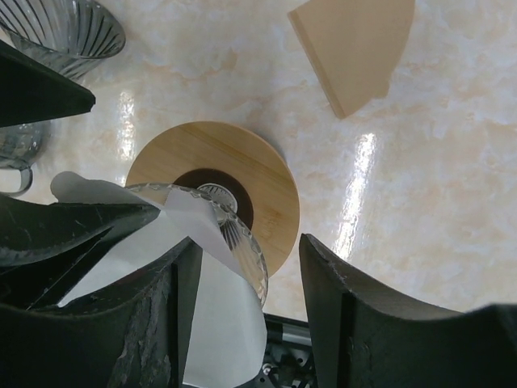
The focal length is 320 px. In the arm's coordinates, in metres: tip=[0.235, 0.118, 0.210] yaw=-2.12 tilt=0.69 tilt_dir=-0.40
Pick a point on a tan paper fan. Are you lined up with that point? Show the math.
Tan paper fan: at (355, 48)
Spot straight below the gripper: (262, 211)
Error right in the image ≈ 0.075 m
Error up in the image ≈ 0.133 m
Image right, in the arm's axes = (cos(yaw), sin(yaw)) = (cos(-2.12), sin(-2.12)) = (-0.522, -0.853)
Image up, in the arm's axes = (-sin(yaw), cos(yaw)) = (0.853, -0.522)
Move = error right * image right + error up * image up = 0.075 * (-0.522, -0.853) + 0.133 * (0.853, -0.522) = (0.074, -0.133) m
New position = tip + move = (0.235, 0.118) + (0.074, -0.133) = (0.309, -0.015) m
Length of the move = sqrt(0.074^2 + (-0.133)^2) = 0.152 m
Lined up (within 0.02 m)? 0.152 >= 0.02, so no
